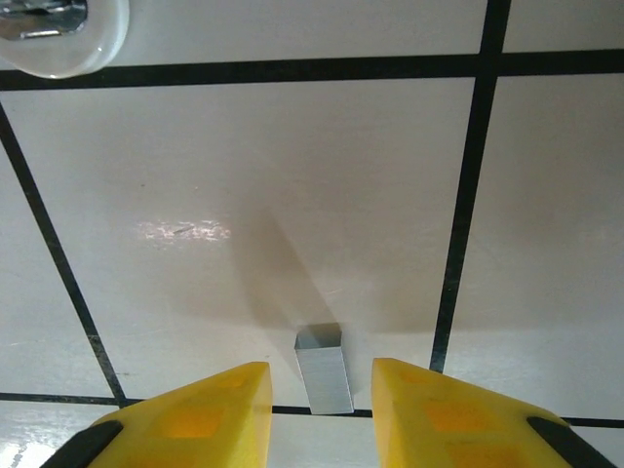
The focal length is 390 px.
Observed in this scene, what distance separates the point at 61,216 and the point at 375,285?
7.9cm

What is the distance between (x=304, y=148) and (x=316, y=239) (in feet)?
0.072

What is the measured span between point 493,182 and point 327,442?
0.101 m

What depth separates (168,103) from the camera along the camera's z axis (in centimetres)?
7.8

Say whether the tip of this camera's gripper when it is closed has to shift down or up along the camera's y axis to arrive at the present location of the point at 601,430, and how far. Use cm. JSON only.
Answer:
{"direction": "down", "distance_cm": 2.4}

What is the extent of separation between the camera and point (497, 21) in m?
0.066

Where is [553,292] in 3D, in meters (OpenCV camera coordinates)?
(0.059, 0.013, 0.093)

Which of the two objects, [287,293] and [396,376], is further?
[287,293]

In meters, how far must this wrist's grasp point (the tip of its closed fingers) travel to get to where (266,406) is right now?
0.015

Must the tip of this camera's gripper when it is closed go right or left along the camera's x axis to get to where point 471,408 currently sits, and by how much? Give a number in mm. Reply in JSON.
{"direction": "right", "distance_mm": 27}

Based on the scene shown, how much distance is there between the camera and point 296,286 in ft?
0.322

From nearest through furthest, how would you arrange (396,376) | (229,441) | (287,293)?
(229,441)
(396,376)
(287,293)

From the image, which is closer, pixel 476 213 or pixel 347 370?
pixel 476 213

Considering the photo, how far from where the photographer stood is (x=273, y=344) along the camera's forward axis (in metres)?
0.109

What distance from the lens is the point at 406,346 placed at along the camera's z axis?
106 millimetres

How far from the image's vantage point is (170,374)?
119mm

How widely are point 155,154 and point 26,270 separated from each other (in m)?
0.054

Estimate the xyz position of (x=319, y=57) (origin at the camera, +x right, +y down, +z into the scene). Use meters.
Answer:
(0.001, -0.034, 0.071)

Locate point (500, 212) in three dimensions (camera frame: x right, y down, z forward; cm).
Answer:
(4.1, -0.6, 8.4)

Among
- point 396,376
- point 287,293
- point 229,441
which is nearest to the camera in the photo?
point 229,441

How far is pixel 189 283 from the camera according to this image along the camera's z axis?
0.101 metres

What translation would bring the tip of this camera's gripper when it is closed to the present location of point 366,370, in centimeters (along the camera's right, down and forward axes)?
(1.4, 0.4, 1.9)

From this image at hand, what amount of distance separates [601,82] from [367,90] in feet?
0.139

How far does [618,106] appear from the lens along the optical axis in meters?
0.071

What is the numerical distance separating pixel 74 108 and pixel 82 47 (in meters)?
0.017

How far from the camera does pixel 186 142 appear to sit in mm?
81

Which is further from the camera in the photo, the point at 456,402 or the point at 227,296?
the point at 227,296
